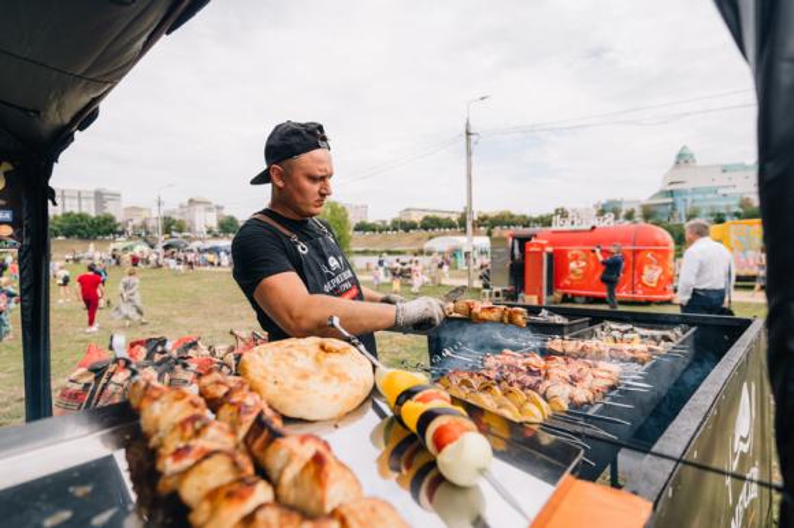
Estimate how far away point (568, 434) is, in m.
1.400
